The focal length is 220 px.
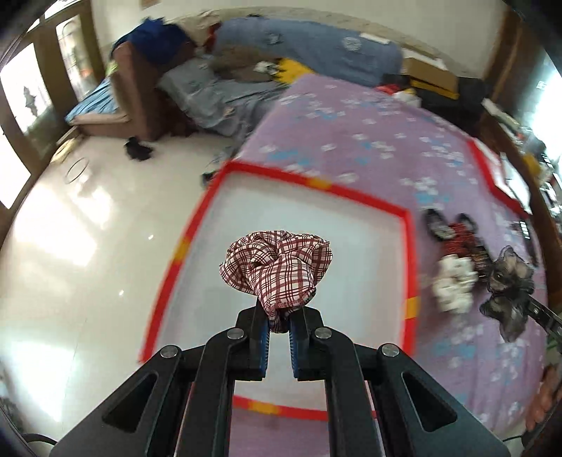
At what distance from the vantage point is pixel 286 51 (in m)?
1.148

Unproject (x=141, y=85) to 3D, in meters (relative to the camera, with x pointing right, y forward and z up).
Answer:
(-0.969, 1.001, 1.046)

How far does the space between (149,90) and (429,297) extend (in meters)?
1.826

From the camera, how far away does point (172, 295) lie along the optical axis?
20.1cm

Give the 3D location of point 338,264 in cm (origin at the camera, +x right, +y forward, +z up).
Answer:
(6.8, 24.2, -3.4)

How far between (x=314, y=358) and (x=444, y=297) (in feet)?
0.805

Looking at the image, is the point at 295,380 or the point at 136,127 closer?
the point at 295,380

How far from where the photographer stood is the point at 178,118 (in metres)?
1.365

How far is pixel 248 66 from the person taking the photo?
120.3cm

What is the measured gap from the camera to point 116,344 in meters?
0.798

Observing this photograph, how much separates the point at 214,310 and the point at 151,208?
126.4cm

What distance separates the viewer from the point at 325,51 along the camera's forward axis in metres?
1.084

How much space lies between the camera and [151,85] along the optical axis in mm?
1073

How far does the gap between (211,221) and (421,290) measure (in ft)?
0.943

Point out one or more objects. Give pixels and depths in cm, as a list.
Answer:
- red-and-white plaid scrunchie (278, 267): 11.4 cm
- purple flowered bedspread (369, 134): 39.4 cm

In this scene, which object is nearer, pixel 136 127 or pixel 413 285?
pixel 413 285

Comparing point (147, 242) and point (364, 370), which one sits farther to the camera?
point (147, 242)

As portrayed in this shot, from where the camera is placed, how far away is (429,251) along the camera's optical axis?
0.269m
